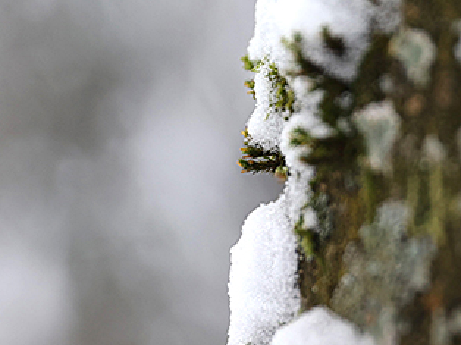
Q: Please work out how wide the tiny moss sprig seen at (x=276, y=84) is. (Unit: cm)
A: Probably around 1.1 cm.
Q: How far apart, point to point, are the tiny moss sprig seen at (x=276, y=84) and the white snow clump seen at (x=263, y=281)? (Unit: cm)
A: Straight line: 6.1 cm.
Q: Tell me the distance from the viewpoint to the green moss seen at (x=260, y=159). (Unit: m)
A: Maybe 0.232 m.
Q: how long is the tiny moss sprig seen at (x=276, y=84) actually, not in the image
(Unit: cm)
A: I'd put the tiny moss sprig seen at (x=276, y=84) at 2.2 cm.
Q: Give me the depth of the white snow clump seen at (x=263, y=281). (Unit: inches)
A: 8.3 in.
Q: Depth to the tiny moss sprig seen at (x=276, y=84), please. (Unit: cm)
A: It's about 22.2 cm away.
